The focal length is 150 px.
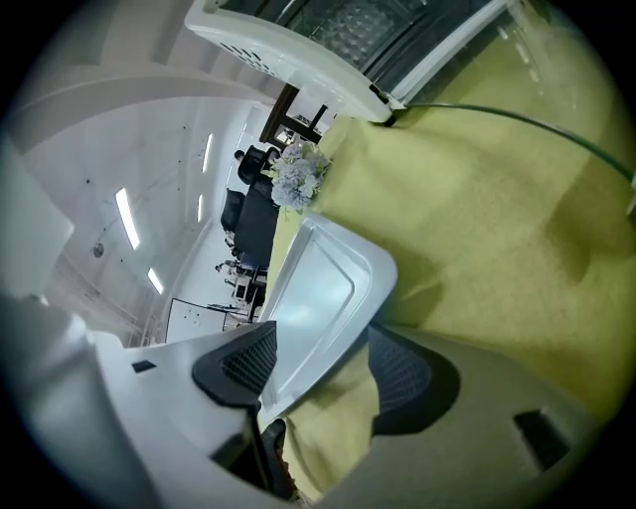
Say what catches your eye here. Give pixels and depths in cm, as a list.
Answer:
- tray (319, 289): 18.9 cm

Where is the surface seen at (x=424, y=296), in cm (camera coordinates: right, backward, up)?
(6.7, -8.3, -3.0)

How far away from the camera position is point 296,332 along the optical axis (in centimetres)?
20.1

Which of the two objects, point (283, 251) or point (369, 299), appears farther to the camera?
point (283, 251)

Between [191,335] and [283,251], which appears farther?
[191,335]

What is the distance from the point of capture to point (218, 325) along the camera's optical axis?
6.534 ft

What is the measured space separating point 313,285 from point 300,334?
71mm

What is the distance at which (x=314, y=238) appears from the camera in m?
0.251

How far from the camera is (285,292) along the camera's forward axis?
0.281m

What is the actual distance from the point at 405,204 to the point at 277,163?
0.853 feet

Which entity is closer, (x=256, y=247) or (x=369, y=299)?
(x=369, y=299)

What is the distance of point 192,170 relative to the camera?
3349 mm

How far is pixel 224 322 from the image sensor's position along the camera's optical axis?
2.051 meters

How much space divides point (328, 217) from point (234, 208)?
108.4 cm

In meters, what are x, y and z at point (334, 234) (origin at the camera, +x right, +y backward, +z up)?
(0.016, -0.164, 0.018)

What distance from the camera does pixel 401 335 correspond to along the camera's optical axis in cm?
6.5

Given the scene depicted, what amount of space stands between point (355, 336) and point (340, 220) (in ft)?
0.470

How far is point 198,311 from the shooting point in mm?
1896
